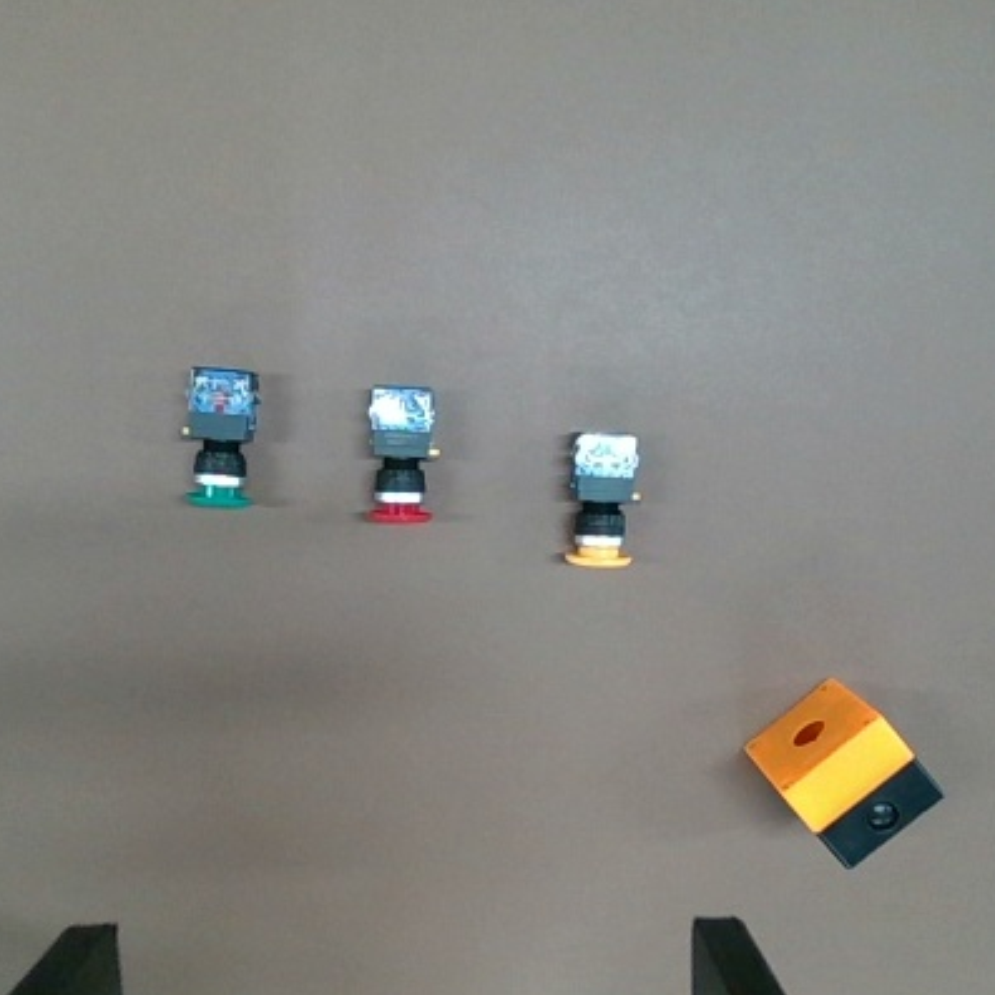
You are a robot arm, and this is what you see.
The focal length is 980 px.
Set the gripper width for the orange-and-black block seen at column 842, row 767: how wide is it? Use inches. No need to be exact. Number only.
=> 4
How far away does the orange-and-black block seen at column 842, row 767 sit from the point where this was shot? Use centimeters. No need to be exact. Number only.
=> 55
